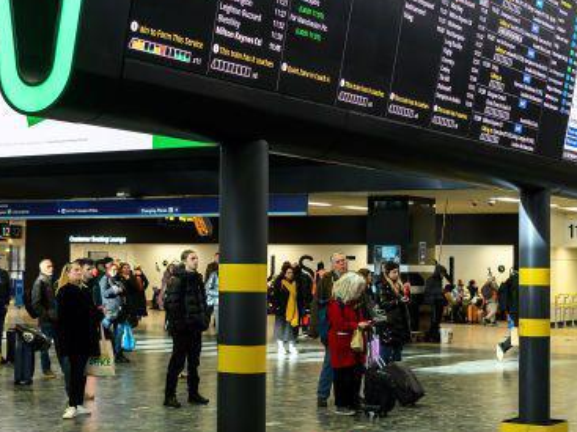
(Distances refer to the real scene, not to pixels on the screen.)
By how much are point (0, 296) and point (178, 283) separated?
17.5 ft

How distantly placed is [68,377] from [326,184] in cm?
950

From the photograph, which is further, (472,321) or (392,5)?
(472,321)

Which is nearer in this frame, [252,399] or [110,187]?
[252,399]

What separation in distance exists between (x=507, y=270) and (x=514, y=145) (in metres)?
23.6

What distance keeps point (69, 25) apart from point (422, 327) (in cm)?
1975

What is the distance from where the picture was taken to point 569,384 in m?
15.2

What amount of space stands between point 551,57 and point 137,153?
13.2 m

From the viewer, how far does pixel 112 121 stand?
5.10 metres

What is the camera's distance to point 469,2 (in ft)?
23.8

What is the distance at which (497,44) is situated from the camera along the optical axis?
25.4 ft

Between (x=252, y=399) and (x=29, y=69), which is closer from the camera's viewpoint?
(x=29, y=69)

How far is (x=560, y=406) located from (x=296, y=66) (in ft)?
27.2

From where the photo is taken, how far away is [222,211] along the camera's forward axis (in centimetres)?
608

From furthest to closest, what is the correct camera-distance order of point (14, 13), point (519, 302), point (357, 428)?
point (357, 428)
point (519, 302)
point (14, 13)

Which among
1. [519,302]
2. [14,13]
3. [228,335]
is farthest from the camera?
[519,302]

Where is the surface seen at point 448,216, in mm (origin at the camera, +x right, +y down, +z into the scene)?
(4721, -2, 31952)

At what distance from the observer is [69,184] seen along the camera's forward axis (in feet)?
74.1

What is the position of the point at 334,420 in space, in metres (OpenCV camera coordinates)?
(0.48, 2.11, 11.48)

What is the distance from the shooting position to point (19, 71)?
15.8 ft

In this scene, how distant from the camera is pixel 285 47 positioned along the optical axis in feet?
18.7

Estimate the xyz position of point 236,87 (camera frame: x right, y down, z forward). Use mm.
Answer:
(-253, -639, 5422)

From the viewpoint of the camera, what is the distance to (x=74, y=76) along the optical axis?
460cm
